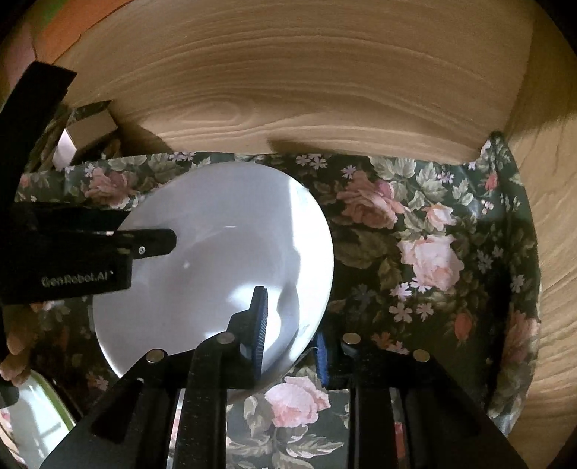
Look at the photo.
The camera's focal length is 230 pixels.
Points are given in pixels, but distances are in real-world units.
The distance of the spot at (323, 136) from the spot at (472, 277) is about 21.7 centimetres.
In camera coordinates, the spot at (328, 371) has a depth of 6.4 centimetres.
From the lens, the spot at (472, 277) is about 16.3 centimetres away.
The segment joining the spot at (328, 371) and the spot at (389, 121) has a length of 24.1 centimetres.
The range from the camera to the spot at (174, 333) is 13.6 centimetres.
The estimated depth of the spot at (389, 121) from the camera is 21.0 centimetres.
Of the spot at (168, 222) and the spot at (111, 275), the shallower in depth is the spot at (111, 275).
